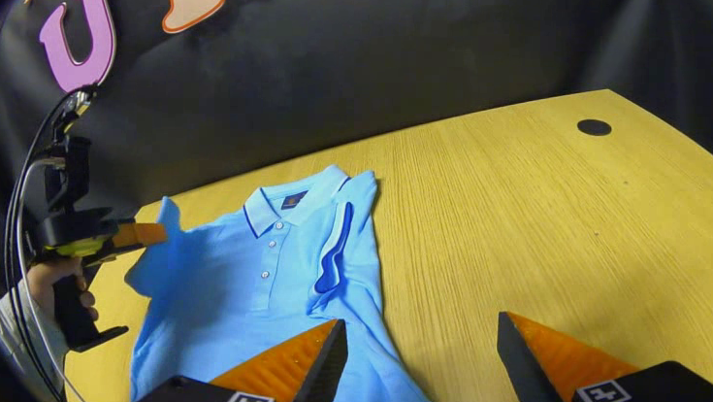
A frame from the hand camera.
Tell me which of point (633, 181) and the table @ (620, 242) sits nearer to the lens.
table @ (620, 242)
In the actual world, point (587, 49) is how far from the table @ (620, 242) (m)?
0.454
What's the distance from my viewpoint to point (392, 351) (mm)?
209
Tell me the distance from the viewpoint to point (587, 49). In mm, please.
391
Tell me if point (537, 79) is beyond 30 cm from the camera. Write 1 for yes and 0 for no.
1
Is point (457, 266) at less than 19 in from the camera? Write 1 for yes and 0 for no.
1
